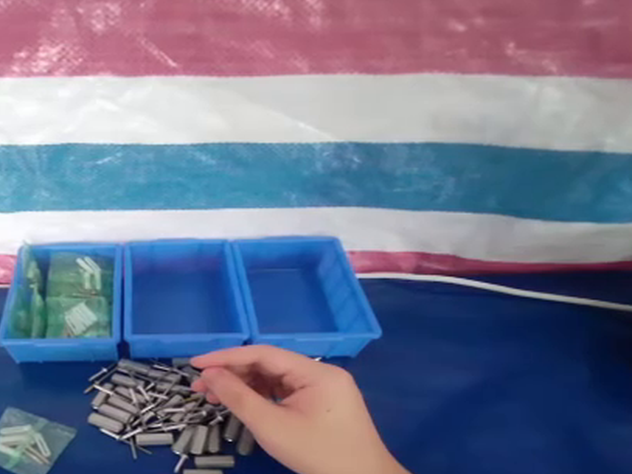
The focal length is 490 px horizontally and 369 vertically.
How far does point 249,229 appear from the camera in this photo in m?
0.476

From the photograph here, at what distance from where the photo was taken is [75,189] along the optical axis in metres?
0.393

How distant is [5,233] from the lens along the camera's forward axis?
0.400 m

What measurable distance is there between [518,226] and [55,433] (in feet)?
1.470

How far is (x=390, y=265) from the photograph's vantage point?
1.818ft

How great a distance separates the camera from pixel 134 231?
44.0cm

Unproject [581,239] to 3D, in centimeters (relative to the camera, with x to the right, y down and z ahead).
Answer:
(21.2, 1.5, 55.7)

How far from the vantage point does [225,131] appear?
0.402 m

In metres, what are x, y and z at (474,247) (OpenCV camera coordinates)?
(0.132, 0.020, 0.544)

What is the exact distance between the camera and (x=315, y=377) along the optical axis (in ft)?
0.945

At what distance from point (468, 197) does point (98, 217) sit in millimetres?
303

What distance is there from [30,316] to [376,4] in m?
0.348

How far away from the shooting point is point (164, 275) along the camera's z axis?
470mm

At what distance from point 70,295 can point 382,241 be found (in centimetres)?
29.7

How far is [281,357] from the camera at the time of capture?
0.297m

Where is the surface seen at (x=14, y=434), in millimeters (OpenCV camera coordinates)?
(-209, 184, 285)
